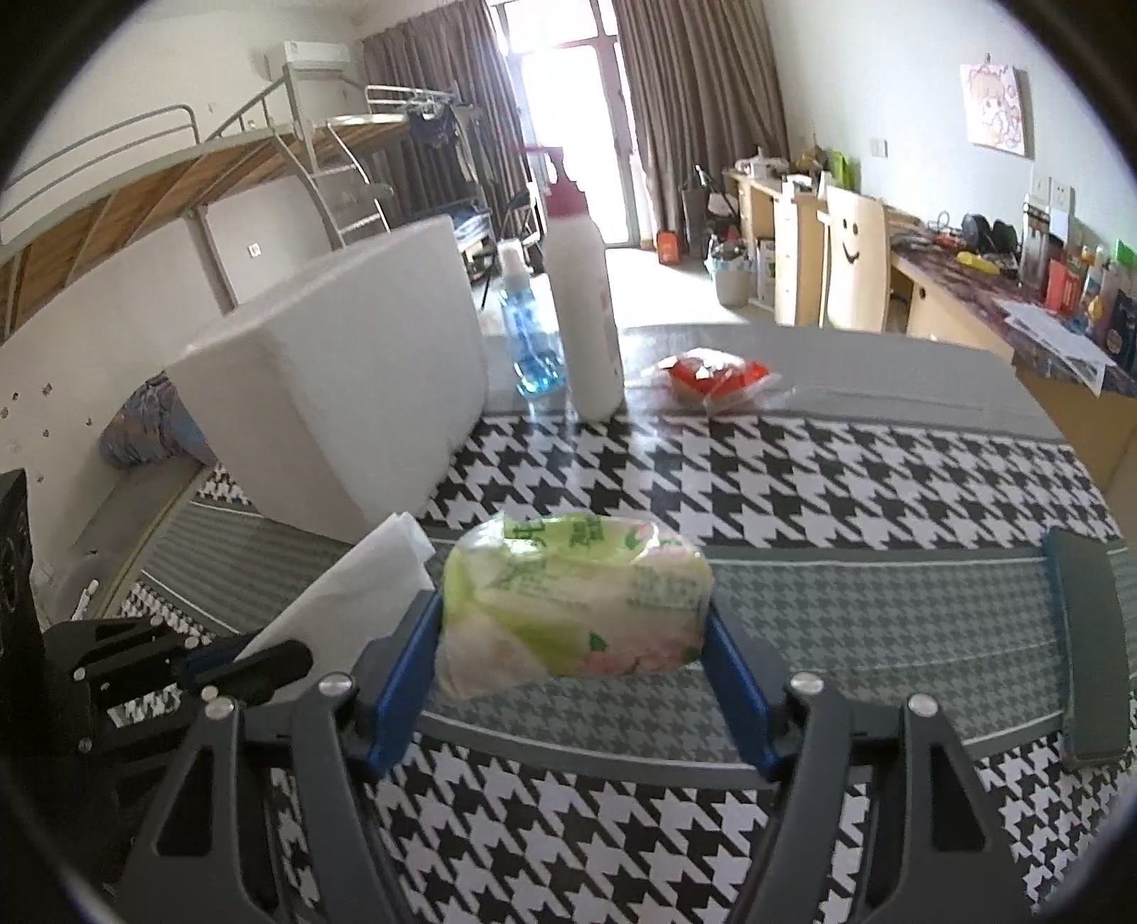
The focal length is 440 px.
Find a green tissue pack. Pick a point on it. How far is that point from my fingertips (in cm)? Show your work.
Where the fingertips would meet: pixel (572, 604), depth ≈ 12.9 cm
Green tissue pack: pixel (576, 605), depth ≈ 10.3 cm
Forward = object depth - fingertip depth = 10.3 - 12.9 = -2.6 cm
Right of the fingertips ≈ 0.1 cm
Down from the fingertips ≈ -0.7 cm
Distance = √(forward² + right² + down²) = √((-2.6)² + 0.1² + (-0.7)²) = 2.7 cm
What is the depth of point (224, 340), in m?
0.16
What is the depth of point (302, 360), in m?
0.17
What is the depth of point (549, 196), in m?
0.23
